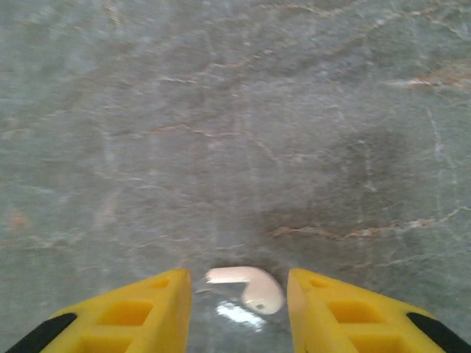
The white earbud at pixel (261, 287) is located 0.026 m from the end effector's fingertips.
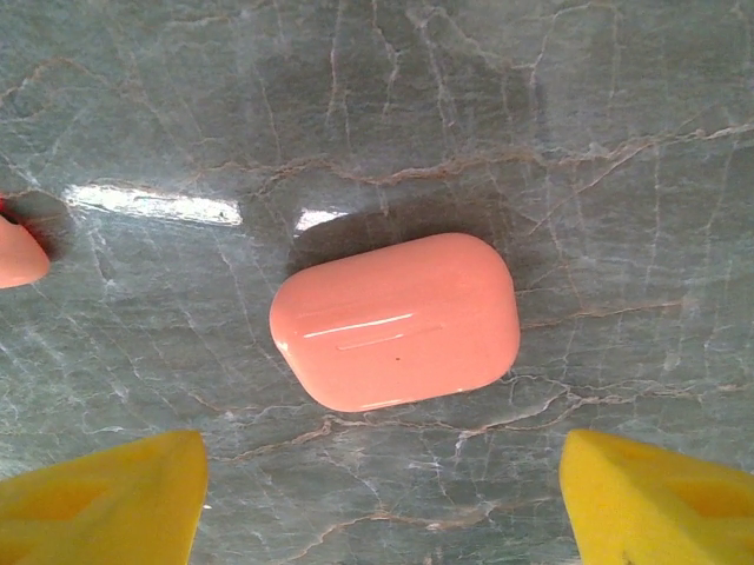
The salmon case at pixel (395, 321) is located 0.028 m from the end effector's fingertips.
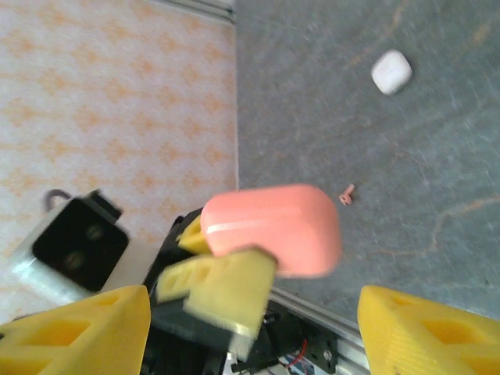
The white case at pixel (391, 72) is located 0.380 m from the end effector's fingertips.
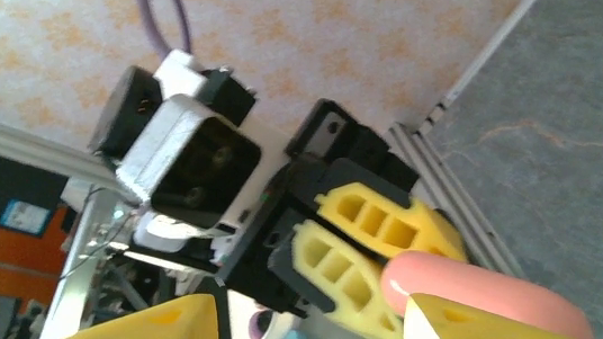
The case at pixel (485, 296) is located 0.051 m from the end effector's fingertips.
